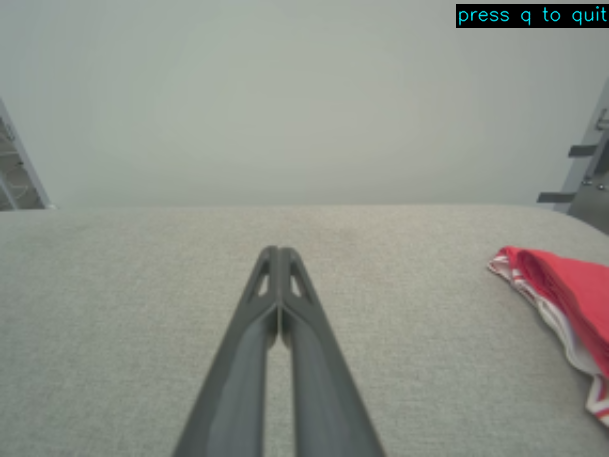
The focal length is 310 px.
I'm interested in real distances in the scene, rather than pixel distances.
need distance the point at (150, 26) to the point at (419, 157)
Around 552 millimeters.
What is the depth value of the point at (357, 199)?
Looks like 683 millimeters.
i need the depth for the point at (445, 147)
611 millimeters or so.
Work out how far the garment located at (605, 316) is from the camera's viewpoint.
The camera is 234 millimeters from the garment located at (605, 316).
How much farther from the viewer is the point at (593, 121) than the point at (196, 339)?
About 322 millimeters further away.
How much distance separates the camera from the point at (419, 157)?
It's roughly 625 millimeters from the lens.
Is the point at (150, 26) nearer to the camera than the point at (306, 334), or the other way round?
The point at (306, 334), I think.
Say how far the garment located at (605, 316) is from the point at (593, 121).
Estimated: 502 millimeters.
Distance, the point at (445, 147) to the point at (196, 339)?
Best guess: 560 millimeters.
